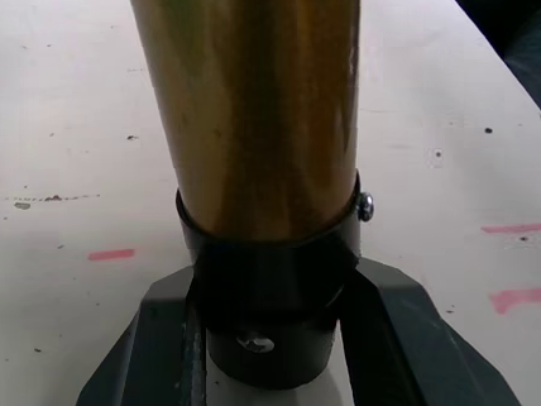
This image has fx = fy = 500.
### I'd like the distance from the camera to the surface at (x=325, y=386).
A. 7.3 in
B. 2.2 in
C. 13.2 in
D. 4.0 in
D

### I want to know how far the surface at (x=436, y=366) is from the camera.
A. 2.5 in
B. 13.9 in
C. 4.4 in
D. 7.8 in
A

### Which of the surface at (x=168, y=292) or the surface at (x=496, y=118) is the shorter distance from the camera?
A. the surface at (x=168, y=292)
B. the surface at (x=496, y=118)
A

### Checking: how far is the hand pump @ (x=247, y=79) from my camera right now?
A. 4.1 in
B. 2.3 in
B

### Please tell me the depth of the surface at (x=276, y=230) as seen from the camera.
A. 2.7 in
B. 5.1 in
A

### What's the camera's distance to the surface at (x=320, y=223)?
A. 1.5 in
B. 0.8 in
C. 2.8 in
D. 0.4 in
C

